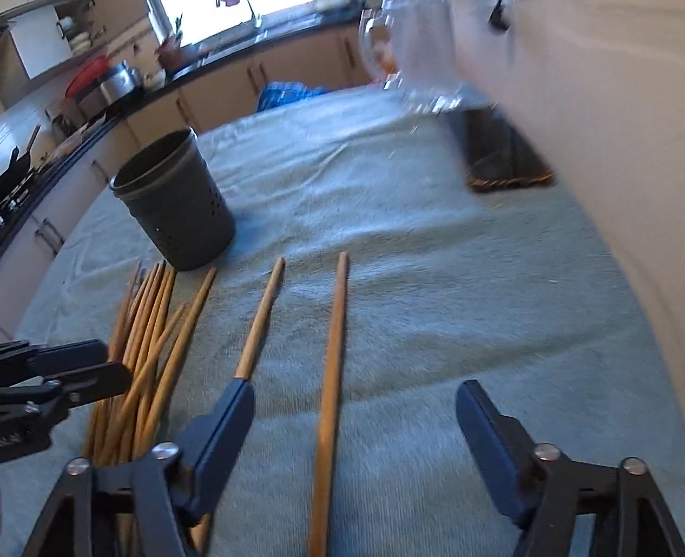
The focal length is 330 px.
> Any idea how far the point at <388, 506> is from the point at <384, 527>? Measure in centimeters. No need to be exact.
1 centimeter
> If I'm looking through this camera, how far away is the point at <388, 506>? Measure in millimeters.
124 millimeters
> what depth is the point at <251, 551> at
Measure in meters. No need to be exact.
0.12 meters
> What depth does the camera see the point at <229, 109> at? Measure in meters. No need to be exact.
1.31 meters
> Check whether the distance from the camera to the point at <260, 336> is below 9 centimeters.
no
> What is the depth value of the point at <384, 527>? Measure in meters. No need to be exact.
0.12 meters
